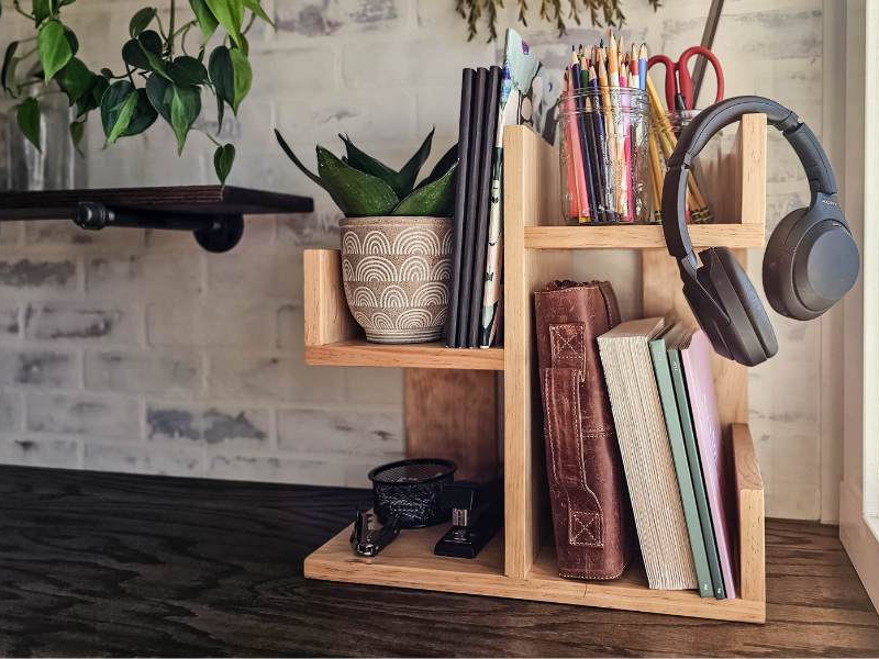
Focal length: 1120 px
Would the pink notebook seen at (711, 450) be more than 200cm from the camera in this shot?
No.
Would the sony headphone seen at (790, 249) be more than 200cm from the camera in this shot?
No.
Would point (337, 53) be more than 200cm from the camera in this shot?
No.
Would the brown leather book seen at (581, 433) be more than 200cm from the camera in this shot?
No.
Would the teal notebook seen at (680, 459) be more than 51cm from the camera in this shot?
Yes.
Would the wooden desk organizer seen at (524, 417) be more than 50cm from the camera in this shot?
Yes.
